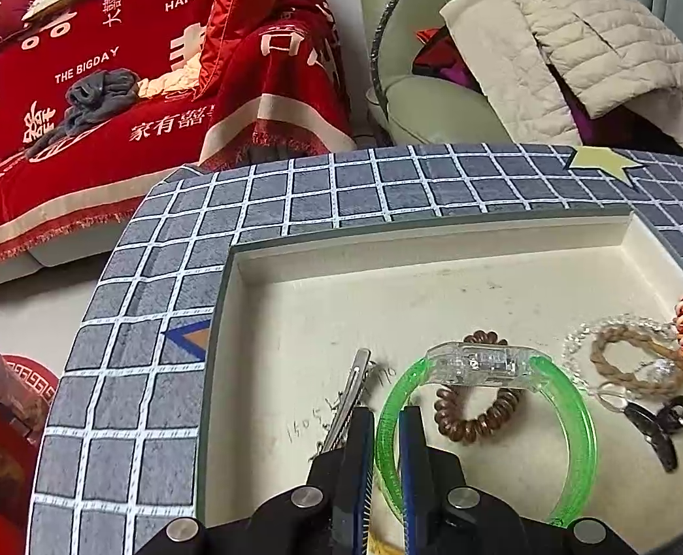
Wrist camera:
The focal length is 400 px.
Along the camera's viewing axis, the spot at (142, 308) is 26.1 cm out.
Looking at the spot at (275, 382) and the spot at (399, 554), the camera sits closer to the spot at (399, 554).
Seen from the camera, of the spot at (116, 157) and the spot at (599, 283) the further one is the spot at (116, 157).
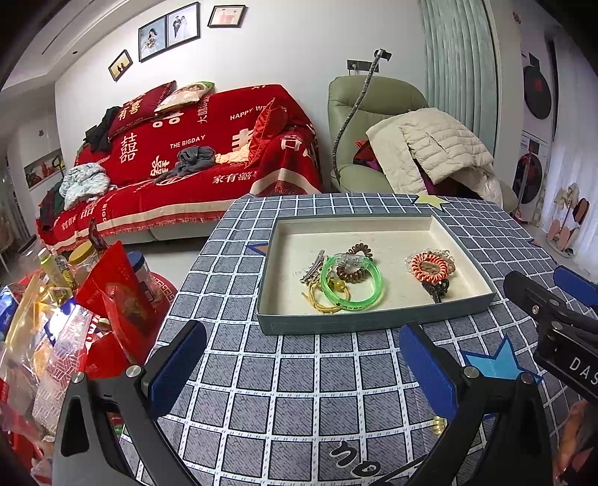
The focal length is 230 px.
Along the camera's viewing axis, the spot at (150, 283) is 51.6 cm out.
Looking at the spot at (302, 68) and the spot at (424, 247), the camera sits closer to the spot at (424, 247).
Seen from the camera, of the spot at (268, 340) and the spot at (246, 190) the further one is the spot at (246, 190).
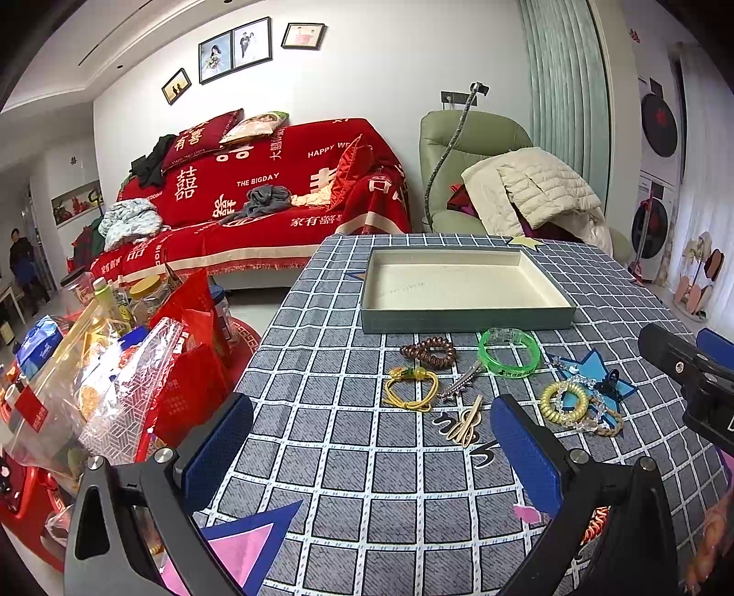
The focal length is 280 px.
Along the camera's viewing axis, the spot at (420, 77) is 141.0 cm out.
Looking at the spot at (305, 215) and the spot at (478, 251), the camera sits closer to the spot at (478, 251).
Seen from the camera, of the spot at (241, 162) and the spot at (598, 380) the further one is the spot at (241, 162).
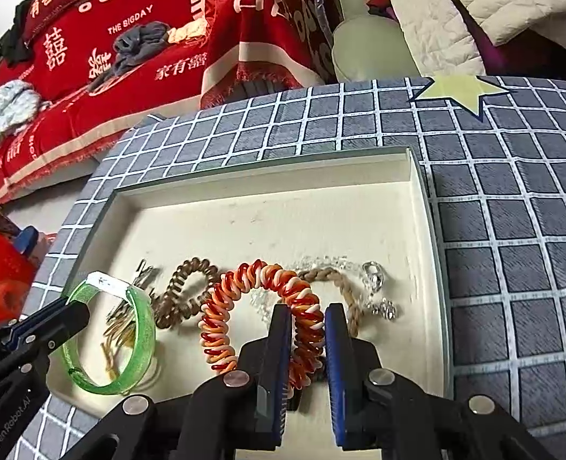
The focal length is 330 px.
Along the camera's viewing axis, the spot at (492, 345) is 15.4 cm out.
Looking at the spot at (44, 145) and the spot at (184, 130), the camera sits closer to the spot at (184, 130).
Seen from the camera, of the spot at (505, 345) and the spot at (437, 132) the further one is the spot at (437, 132).
